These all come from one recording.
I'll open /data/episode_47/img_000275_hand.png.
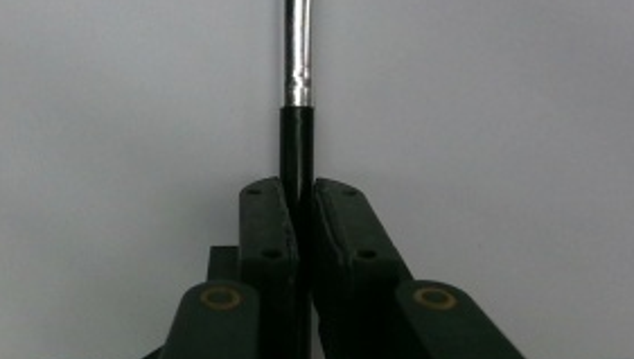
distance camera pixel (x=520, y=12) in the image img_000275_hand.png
11.5cm

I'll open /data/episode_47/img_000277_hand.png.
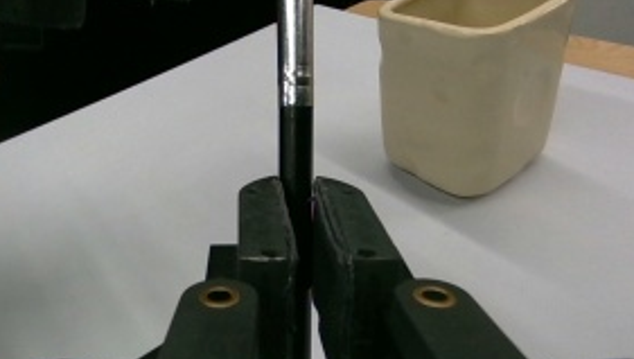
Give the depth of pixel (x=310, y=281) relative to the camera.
8.7cm

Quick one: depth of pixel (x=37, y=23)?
10.0cm

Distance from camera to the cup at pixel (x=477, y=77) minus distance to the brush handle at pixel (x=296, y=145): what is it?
16.6cm

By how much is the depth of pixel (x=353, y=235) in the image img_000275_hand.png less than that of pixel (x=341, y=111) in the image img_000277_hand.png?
33.7cm

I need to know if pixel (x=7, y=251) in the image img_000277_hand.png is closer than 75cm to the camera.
yes

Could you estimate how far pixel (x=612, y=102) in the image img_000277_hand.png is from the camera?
37.5cm

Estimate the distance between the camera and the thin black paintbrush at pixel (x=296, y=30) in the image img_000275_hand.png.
10.7cm

